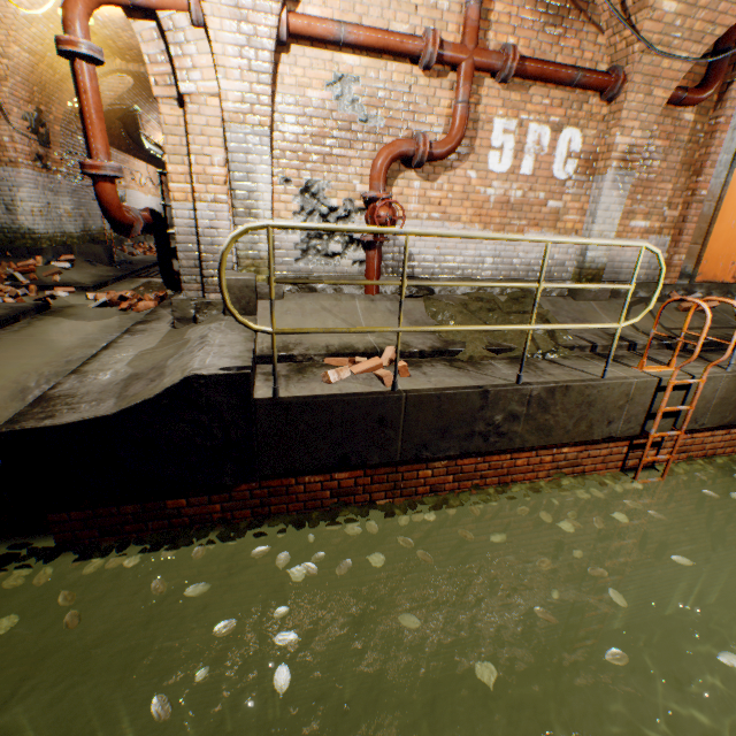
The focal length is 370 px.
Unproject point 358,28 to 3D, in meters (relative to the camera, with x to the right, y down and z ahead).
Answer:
(-0.10, -3.63, 3.93)

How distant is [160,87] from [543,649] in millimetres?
8555

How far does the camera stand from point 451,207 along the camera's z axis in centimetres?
499

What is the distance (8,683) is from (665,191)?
33.4 ft

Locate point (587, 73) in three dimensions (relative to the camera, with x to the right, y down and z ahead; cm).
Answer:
(276, -372, 464)

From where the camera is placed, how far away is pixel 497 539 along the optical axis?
3.26 meters

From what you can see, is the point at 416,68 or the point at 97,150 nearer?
the point at 97,150

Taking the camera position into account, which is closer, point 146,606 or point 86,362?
point 146,606

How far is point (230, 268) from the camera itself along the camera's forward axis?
450 cm

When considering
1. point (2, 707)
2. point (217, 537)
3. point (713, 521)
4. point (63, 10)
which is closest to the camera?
point (217, 537)

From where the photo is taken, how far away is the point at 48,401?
2.85m

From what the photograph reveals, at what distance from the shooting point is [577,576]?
16.2ft

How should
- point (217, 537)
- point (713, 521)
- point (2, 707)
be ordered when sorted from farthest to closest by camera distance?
point (713, 521)
point (2, 707)
point (217, 537)

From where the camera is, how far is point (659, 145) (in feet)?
17.7

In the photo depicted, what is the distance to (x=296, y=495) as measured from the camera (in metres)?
3.34

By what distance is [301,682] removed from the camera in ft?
14.2

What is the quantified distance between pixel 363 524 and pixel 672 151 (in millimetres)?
6881

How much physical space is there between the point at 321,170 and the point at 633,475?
5.26 meters

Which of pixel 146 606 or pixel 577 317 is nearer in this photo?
pixel 146 606

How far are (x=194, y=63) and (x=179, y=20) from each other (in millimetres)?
347

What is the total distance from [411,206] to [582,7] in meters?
3.09

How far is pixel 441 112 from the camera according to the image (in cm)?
454

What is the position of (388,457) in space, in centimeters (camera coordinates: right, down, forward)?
(18, 81, 336)
